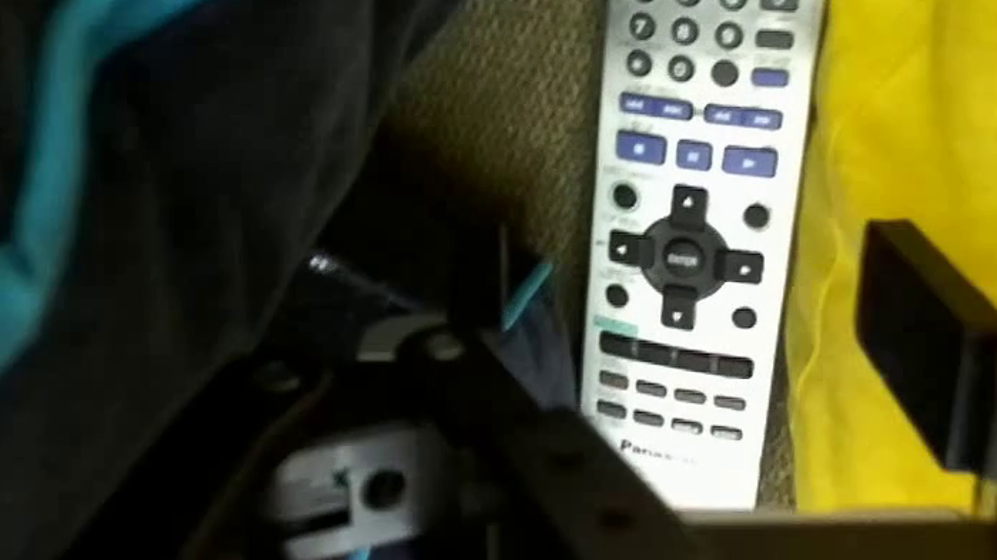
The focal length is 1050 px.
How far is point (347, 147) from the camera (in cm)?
14.1
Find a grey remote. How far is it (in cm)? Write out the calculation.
Location: (699, 123)
Opposite edges: (599, 119), (806, 146)
Size in pixels = sqrt((806 - 599)**2 + (146 - 119)**2) = 209 px
True size ~ 5.0 cm
Depth = focal length * true size / size in pixels = 1050 * 5.0 / 209 = 25.1 cm
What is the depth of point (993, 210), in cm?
21.2
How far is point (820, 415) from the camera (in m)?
0.256
